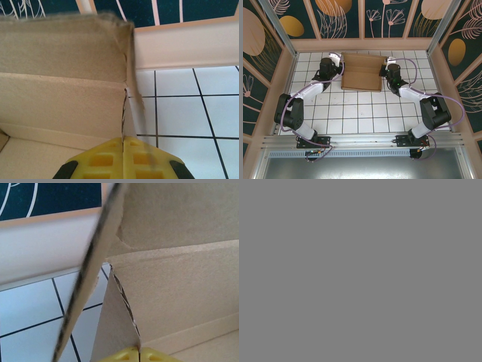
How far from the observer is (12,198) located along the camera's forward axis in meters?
0.334

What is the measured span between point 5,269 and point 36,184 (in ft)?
0.560

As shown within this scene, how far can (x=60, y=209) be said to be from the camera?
0.372 m

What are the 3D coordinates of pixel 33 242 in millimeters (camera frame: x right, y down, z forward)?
(-158, -56, 391)

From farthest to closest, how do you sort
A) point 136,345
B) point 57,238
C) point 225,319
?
point 57,238 → point 225,319 → point 136,345

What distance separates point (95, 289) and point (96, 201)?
16.4 centimetres

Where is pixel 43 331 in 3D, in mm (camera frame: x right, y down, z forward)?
(-120, 93, 326)

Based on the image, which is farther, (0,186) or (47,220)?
(47,220)

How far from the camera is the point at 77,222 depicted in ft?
1.313

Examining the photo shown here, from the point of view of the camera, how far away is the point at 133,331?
0.092 metres

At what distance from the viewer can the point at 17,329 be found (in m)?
0.327

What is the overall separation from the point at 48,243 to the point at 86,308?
0.147 m

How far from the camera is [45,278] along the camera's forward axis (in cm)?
41.1

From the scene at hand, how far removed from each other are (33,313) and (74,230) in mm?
171

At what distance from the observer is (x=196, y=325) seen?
0.234 metres

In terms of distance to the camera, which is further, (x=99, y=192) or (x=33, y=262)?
(x=33, y=262)

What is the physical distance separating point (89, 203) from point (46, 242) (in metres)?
0.111

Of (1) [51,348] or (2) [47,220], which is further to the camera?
(2) [47,220]

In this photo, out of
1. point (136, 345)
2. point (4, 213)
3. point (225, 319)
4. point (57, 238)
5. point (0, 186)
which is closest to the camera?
point (136, 345)

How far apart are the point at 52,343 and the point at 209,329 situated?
23.0 centimetres

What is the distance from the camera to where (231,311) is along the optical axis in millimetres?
240

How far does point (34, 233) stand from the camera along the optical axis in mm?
381

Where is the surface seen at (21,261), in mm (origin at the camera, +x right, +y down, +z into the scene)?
(-187, -21, 405)
